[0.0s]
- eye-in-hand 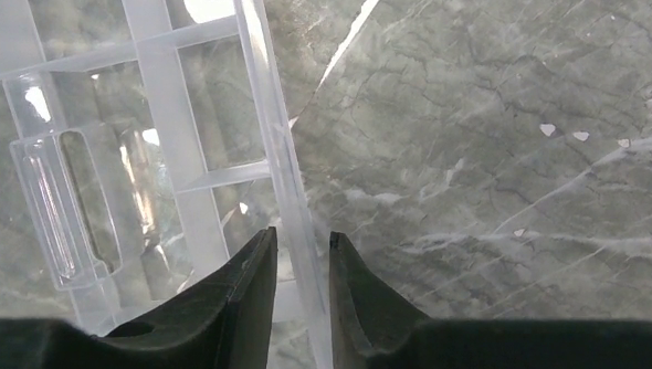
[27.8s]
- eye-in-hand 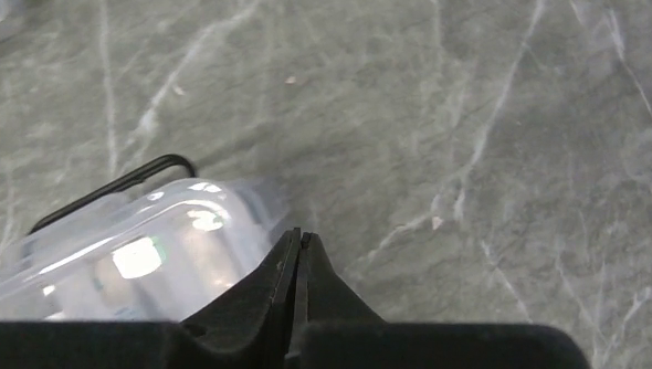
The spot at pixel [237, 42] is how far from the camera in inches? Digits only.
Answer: 12.6
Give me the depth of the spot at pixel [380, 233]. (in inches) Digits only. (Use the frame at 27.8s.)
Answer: 12.6
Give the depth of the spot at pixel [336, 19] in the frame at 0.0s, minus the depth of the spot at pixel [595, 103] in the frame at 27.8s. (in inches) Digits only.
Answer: -6.0
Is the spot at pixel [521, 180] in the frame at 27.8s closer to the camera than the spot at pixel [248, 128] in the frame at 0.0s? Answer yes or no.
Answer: No.
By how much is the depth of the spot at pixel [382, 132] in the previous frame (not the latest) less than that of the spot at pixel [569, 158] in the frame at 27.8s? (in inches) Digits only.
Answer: 5.8
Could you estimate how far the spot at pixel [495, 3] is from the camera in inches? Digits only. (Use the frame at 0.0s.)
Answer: 5.8
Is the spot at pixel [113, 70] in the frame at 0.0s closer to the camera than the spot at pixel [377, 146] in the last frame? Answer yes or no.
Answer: Yes.
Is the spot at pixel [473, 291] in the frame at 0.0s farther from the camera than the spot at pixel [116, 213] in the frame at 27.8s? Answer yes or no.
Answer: No.
